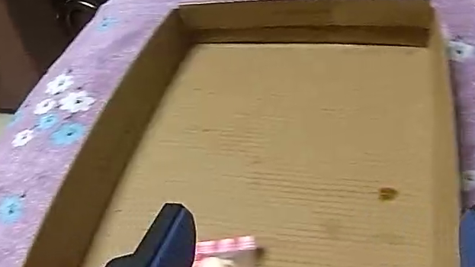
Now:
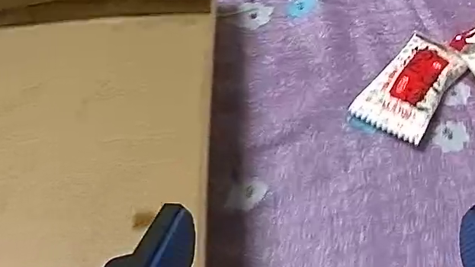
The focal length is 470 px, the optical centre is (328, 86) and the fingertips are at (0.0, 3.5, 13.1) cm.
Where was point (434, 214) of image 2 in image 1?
out of view
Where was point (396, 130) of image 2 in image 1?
out of view
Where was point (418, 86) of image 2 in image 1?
out of view
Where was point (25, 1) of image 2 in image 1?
[259, 23]
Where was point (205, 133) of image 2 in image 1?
[452, 131]
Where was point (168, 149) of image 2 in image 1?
[410, 144]
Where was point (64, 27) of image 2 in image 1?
[294, 47]
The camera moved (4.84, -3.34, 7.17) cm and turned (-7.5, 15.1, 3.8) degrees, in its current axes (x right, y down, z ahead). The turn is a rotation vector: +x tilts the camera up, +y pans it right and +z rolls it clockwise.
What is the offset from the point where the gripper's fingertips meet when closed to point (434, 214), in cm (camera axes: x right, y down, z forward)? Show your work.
In image 1: out of view, so can't triangulate
Depth by eye: about 20.7 cm
Right of the camera: about 4.9 cm
Down from the camera: about 5.9 cm
Offset = (right, down, depth) - fingertips = (4.9, 5.9, 20.7) - (0.0, 3.5, 13.1) = (4.9, 2.4, 7.6) cm
Would closing now pinch that exact spot? no
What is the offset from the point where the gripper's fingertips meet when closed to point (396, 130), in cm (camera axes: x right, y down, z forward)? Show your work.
In image 1: out of view, so can't triangulate
Depth by eye: about 22.5 cm
Right of the camera = (x - centre x) * depth / focal length = (396 - 328) * 22.5 / 470 = 3.3 cm
Down from the camera = (y - centre y) * depth / focal length = (130 - 86) * 22.5 / 470 = 2.1 cm
Offset = (right, down, depth) - fingertips = (3.3, 2.1, 22.5) - (0.0, 3.5, 13.1) = (3.3, -1.4, 9.4) cm
Would closing now pinch that exact spot? no
